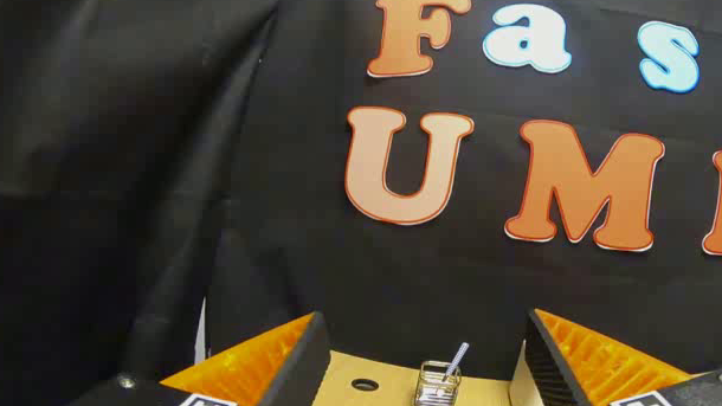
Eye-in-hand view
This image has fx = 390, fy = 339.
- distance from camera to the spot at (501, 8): 84.4 centimetres
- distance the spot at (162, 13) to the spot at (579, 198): 101.8 centimetres
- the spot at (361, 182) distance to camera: 88.2 centimetres
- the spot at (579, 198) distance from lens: 74.2 centimetres
